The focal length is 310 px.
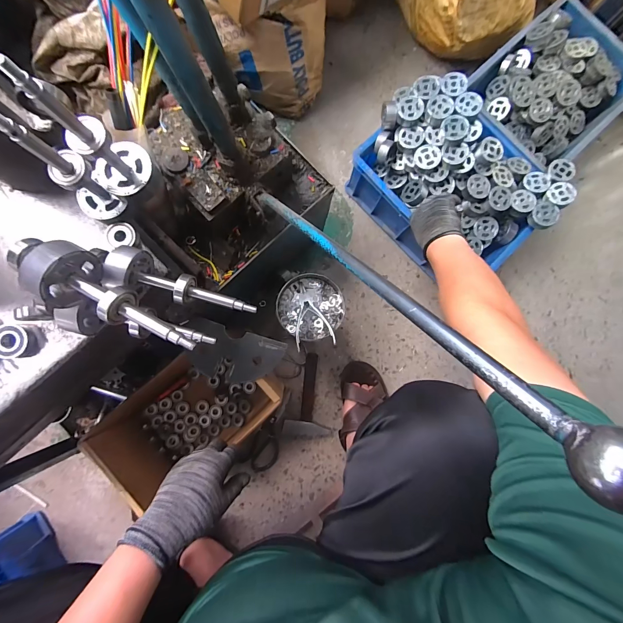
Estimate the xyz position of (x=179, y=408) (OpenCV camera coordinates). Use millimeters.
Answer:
(-309, 227, 721)

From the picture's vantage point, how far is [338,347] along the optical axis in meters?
0.780

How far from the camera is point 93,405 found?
0.693 metres

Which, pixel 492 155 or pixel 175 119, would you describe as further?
pixel 492 155

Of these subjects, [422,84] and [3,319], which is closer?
[3,319]

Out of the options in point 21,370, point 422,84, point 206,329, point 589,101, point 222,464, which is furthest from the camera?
point 589,101

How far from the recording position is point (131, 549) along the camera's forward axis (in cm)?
34.1

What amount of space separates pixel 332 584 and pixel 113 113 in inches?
21.05

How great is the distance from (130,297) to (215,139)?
227 mm

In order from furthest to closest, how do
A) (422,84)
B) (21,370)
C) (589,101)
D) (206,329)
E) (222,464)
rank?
(589,101)
(422,84)
(206,329)
(222,464)
(21,370)

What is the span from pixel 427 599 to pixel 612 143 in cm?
128.8

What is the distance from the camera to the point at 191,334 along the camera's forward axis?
11.70 inches

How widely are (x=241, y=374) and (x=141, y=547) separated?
0.899 feet

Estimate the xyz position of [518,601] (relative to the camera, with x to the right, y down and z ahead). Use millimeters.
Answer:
(116, 162, 172)

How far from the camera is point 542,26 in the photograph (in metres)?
0.726

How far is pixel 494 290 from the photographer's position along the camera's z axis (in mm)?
407

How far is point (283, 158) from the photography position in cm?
45.2

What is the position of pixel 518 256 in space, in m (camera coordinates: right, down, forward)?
(0.557, -0.149, 0.830)

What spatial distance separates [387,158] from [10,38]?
2.226 ft

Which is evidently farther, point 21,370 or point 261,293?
point 261,293

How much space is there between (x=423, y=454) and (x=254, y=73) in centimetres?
83.1

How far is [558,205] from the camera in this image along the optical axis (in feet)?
2.139

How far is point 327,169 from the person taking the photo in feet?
2.703
